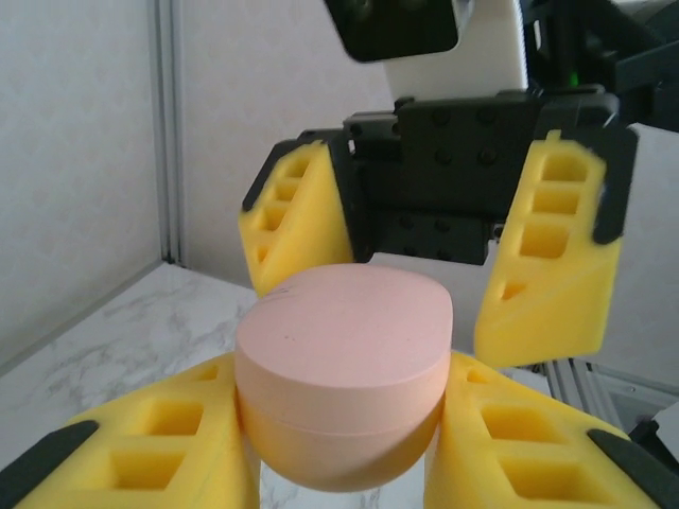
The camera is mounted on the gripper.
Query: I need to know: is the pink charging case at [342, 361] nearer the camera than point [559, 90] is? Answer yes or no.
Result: yes
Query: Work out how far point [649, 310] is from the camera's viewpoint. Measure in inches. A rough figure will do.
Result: Close to 25 inches.
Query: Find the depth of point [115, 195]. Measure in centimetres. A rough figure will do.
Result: It's 66 centimetres away.
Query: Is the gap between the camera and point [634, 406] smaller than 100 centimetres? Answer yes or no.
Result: yes
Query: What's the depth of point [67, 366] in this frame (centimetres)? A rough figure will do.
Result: 54 centimetres.
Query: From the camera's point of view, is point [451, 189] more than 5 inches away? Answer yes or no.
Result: yes
